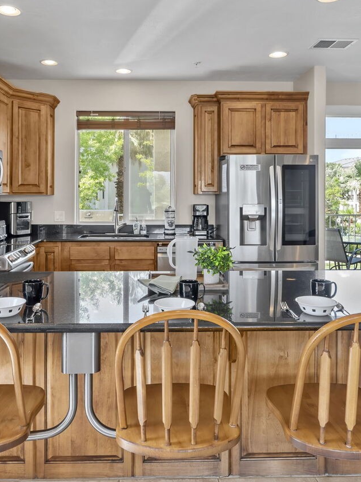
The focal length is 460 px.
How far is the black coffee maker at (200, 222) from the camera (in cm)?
485.2
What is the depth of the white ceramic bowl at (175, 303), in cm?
180.6
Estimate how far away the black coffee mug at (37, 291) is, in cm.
180.1
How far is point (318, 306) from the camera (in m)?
1.757
